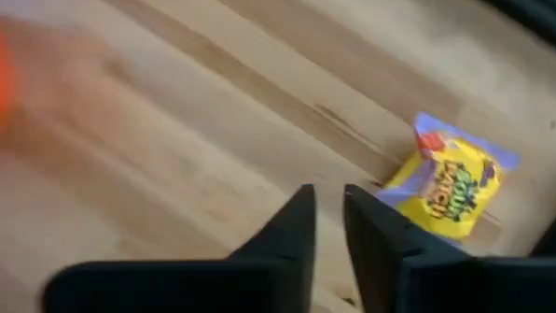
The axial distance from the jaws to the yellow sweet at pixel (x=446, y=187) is 81 mm.
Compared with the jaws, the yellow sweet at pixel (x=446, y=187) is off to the right.
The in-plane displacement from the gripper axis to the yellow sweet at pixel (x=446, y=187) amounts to 83 mm right and 40 mm down.
